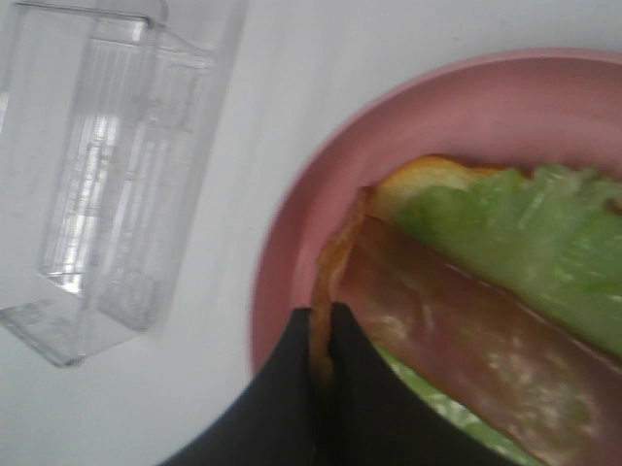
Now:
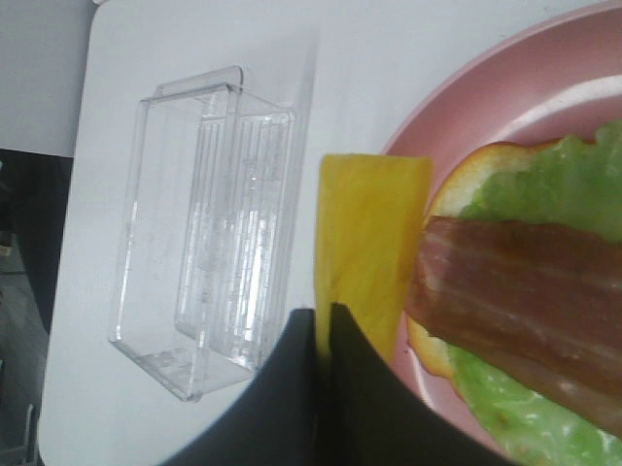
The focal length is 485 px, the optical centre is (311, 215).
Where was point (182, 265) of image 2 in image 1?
[52, 204]
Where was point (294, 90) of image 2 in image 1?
[215, 34]
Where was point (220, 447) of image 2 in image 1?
on the gripper
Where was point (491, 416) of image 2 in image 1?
hidden
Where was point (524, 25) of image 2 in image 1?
[474, 34]
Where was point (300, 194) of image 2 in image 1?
[211, 153]
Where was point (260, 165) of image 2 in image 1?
[165, 110]
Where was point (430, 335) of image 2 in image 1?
hidden
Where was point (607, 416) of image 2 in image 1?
[503, 424]
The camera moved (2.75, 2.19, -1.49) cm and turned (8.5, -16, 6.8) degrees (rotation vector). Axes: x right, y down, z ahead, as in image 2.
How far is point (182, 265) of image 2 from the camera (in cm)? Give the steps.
In image 1: (52, 204)
Lens distortion: small
Without the rotation = (52, 204) rotated by (-8.5, 16, -6.8) degrees = (210, 295)
Disparity in y = 295 - 265 = 30 px
Pixels from centre = 295 - 215 = 80 px
Depth = (focal length * move down - pixels from centre * move ahead) / disparity = (485 * 2.19 - 80 * (-1.49)) / 30 = (1062.15 - (-119.2)) / 30 = 1181.35 / 30 = 39.4 cm
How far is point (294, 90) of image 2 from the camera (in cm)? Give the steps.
In image 1: (215, 34)
Lens distortion: small
Without the rotation = (215, 34) rotated by (-8.5, 16, -6.8) degrees = (337, 119)
Disparity in x = 337 - 294 = 43 px
Pixels from centre = 337 - 311 = 26 px
Depth = (focal length * move right - pixels from centre * move ahead) / disparity = (485 * 2.75 - 26 * (-1.49)) / 43 = (1333.75 - (-38.74)) / 43 = 1372.49 / 43 = 31.9 cm
